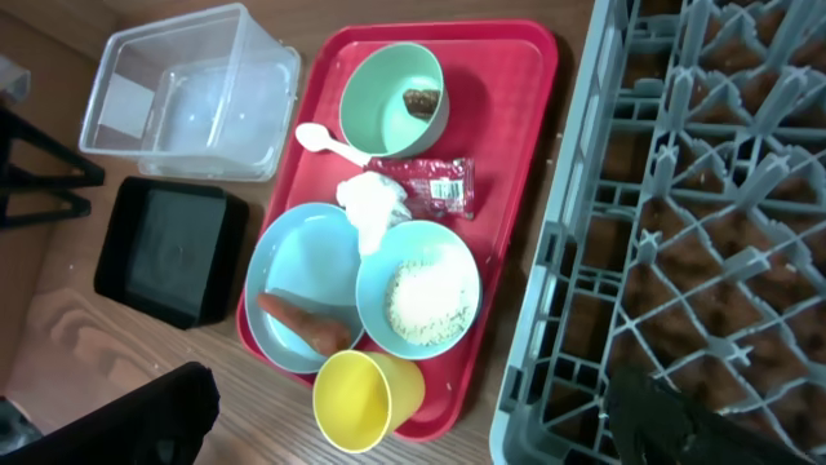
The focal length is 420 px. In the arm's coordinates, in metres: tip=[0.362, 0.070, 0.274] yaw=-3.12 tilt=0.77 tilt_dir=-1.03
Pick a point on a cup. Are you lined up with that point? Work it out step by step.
Cup: pixel (362, 395)
Going straight down, the gripper lands at: (558, 344)
Error right in the picture ≈ -0.167 m
Error up in the picture ≈ -0.047 m
Picture right, in the arm's axes = (cos(yaw), sin(yaw)) = (cos(-3.12), sin(-3.12)) = (-1.000, -0.022)
Picture up, in the arm's axes = (-sin(yaw), cos(yaw)) = (0.022, -1.000)
Move = error right × picture right + error up × picture up = -0.167 × (-1.000, -0.022) + (-0.047) × (0.022, -1.000) = (0.166, 0.051) m
New position = tip + move = (0.362, 0.070) + (0.166, 0.051) = (0.528, 0.121) m
Length of the move = √(0.166² + 0.051²) = 0.174 m
Lined up (within 0.02 m)? 0.174 ≥ 0.02, so no
